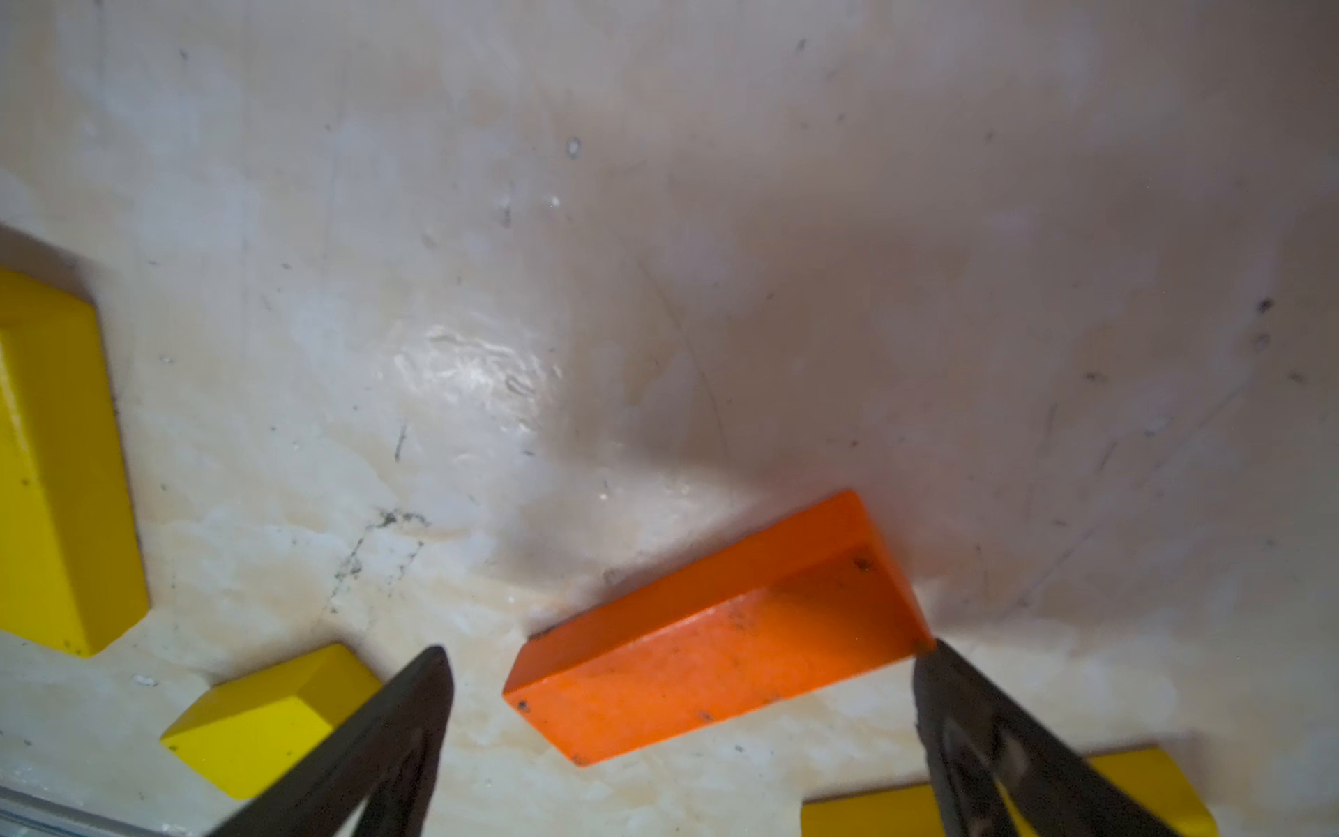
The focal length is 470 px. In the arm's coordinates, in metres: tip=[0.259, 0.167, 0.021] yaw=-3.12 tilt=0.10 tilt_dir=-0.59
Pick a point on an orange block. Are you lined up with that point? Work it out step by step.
Orange block: at (792, 612)
Spot straight below the gripper: (674, 673)
Error right in the picture ≈ 0.021 m
Error up in the picture ≈ 0.019 m
Picture right, in the arm's axes = (cos(yaw), sin(yaw)) = (cos(-3.12), sin(-3.12)) = (-1.000, -0.022)
Picture up, in the arm's axes = (-sin(yaw), cos(yaw)) = (0.022, -1.000)
Move = error right * picture right + error up * picture up = 0.021 * (-1.000, -0.022) + 0.019 * (0.022, -1.000) = (-0.021, -0.019) m
Goal = tip + move = (0.259, 0.167) + (-0.021, -0.019) = (0.238, 0.148) m
Length of the move = sqrt((-0.021)^2 + (-0.019)^2) = 0.028 m
Lined up (within 0.02 m)? 0.028 >= 0.02, so no
